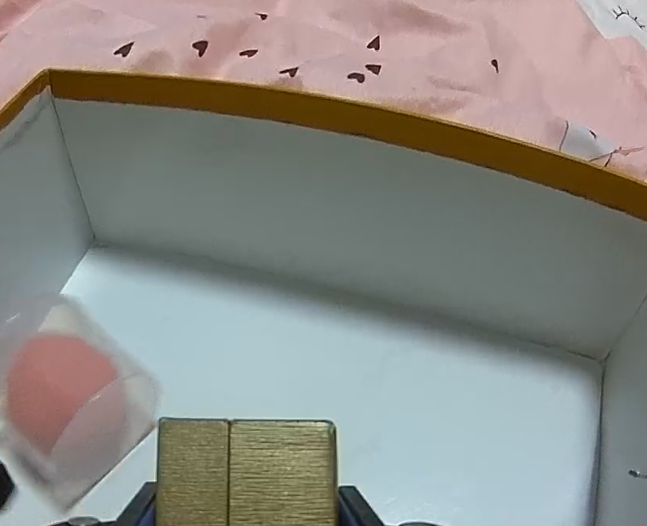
Q1. how far away is the surface at (272, 378) from the camera in this shot
A1. The photo places the surface at (272, 378) at a depth of 27.1 cm.

Q2. Could you estimate how far the surface at (565, 362) is from the camera?
A2. The distance between the lens and the surface at (565, 362) is 28.4 cm.

Q3. checking depth order, the surface at (500, 82) or the surface at (347, 125) nearer the camera?
A3. In the depth comparison of the surface at (500, 82) and the surface at (347, 125), the closer one is the surface at (347, 125).

Q4. What's the distance to the surface at (95, 266) from the camera position?
A4. From where the picture was taken, the surface at (95, 266) is about 30.6 cm away.

Q5. Can you tell how far the surface at (362, 270) is from the camera?
A5. As far as I can tell, the surface at (362, 270) is 28.8 cm from the camera.

Q6. Let me know the depth of the surface at (404, 405).
A6. In camera coordinates, the surface at (404, 405) has a depth of 26.6 cm.

